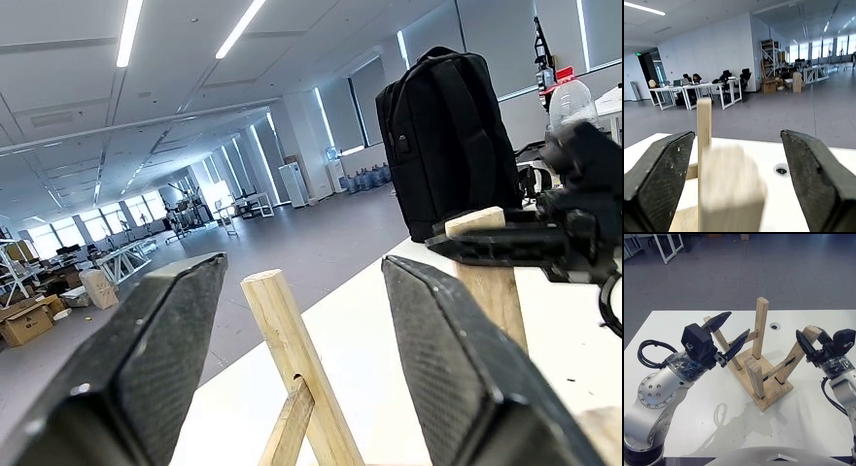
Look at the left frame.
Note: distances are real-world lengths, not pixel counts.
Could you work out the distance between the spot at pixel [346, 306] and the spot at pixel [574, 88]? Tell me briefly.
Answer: Around 26.1 in.
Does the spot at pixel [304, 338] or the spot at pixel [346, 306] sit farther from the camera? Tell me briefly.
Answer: The spot at pixel [346, 306] is the farther one.
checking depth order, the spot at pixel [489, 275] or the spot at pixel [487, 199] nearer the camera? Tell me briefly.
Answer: That would be the spot at pixel [489, 275].
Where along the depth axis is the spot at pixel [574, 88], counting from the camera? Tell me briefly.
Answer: Depth: 24.1 in.
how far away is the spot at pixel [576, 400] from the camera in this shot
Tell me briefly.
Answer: Estimated at 11.8 in.
